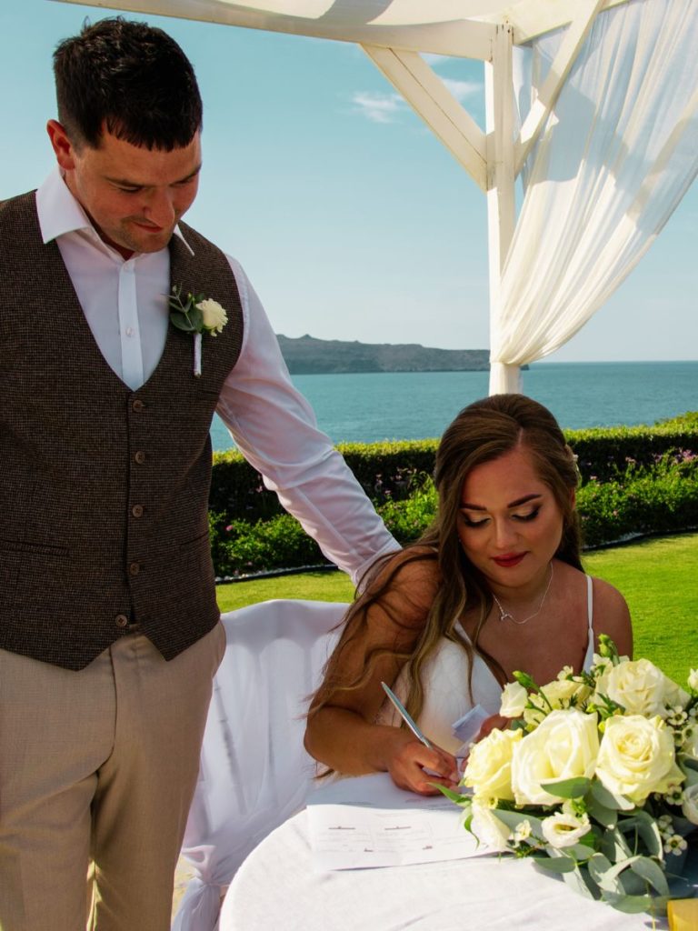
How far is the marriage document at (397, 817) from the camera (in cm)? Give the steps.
Edges: (307, 827), (464, 815)
Physical size ≈ 22.4 cm
Apparent size = √((464 − 307)² + (827 − 815)²) = 157 px
Focal length ≈ 1060 px
Distance = focal length × physical size ÷ apparent size = 1060 × 22.4 ÷ 157 = 151.2 cm
